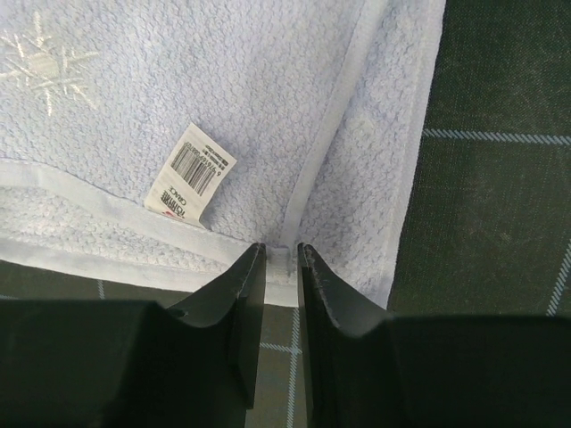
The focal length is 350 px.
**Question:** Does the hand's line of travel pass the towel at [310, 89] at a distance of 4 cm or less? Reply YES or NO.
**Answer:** NO

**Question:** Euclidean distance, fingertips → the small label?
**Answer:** 5.0 cm

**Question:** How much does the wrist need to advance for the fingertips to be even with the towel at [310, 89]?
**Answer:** 3.5 cm

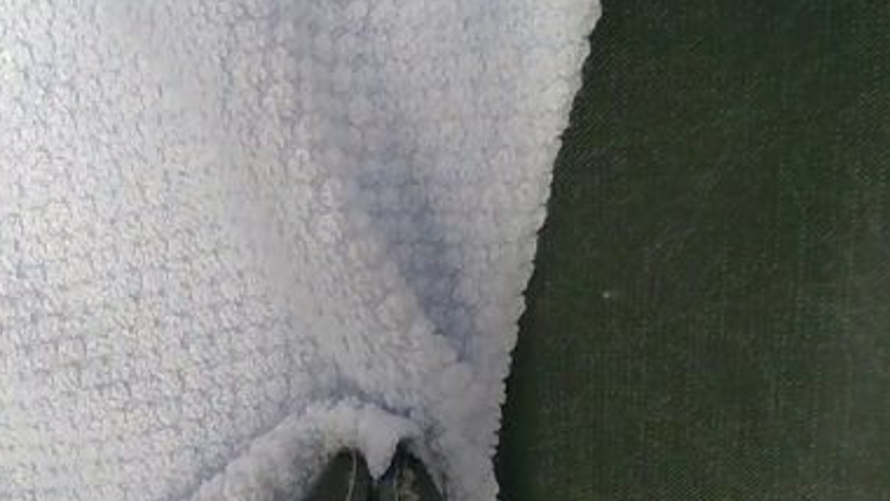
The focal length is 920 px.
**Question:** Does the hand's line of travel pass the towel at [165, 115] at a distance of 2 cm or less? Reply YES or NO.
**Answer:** NO

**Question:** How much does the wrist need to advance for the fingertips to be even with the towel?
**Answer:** 4.8 cm

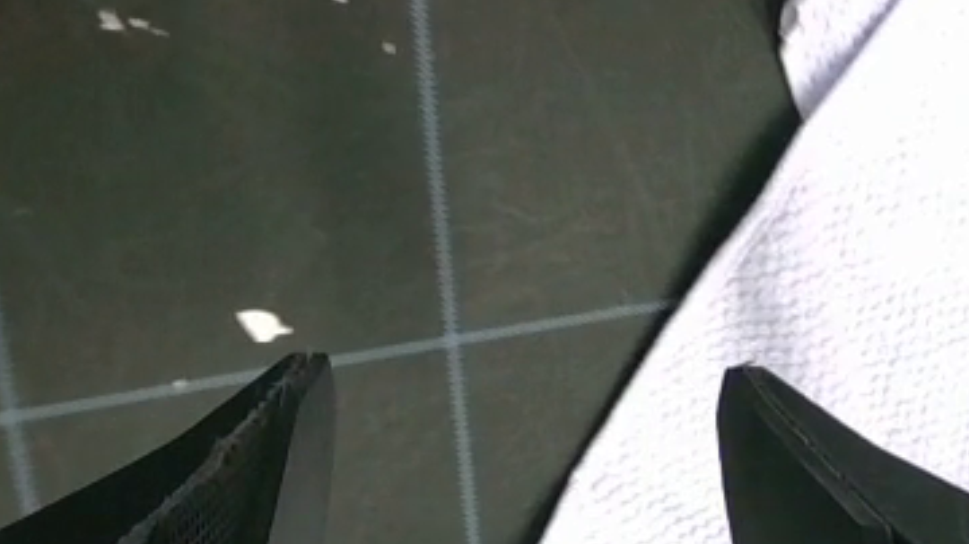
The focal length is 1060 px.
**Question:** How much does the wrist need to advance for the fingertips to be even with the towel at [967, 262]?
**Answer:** 11.7 cm

